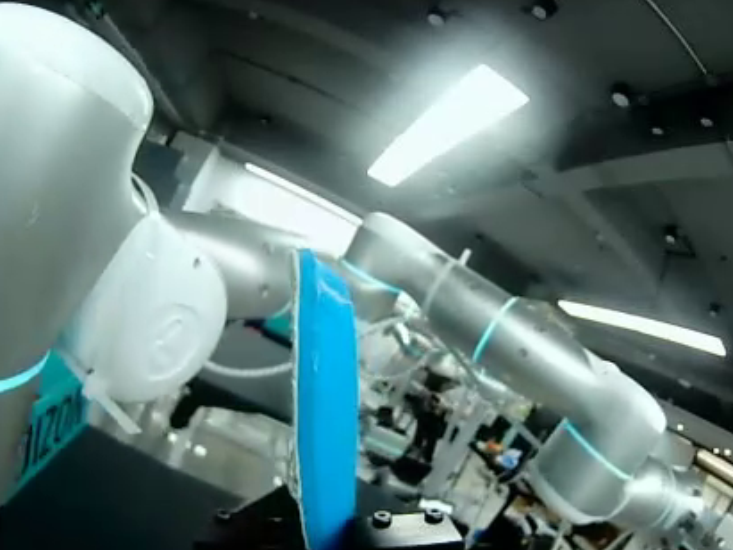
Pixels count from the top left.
Measure how far point [271, 40] and point [66, 390] are from each other. In feet, please.
Answer:
11.6 ft
What's the range from the camera to point [232, 99], in feet?
Answer:
14.3 ft
Point [503, 58] closer than 4 ft to the lens?
Answer:
No
